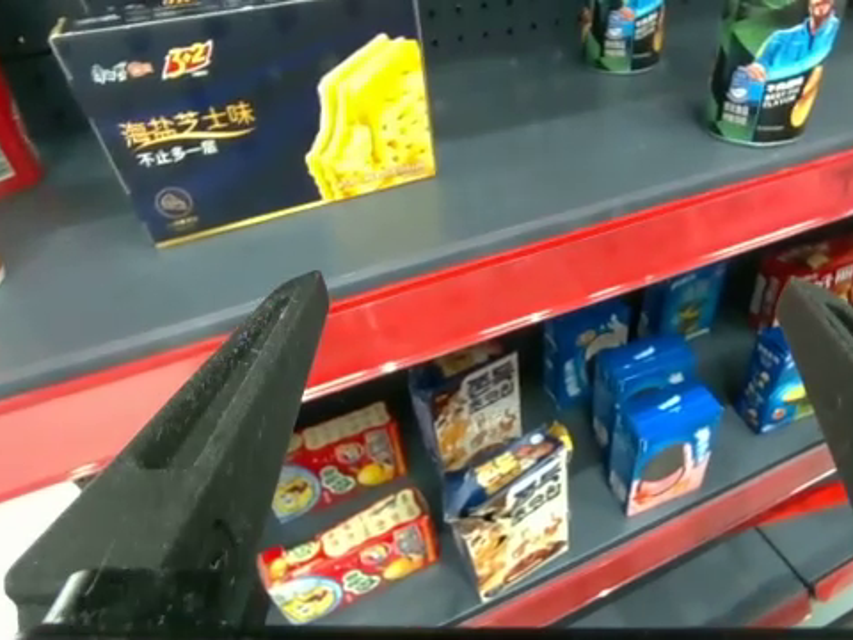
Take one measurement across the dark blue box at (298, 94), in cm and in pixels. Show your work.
Real size: about 15.6 cm
Edges: (97, 136), (427, 68)
Apparent size = sqrt((427 - 97)^2 + (136 - 68)^2) = 337 px
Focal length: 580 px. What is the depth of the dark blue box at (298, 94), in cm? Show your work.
Depth = focal length * real size / apparent size = 580 * 15.6 / 337 = 26.8 cm
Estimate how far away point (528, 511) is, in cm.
51.2
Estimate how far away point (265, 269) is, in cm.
26.7
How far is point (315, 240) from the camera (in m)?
0.28
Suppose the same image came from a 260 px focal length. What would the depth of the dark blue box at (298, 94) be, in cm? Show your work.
Depth = focal length * real size / apparent size = 260 * 15.6 / 337 = 12.0 cm
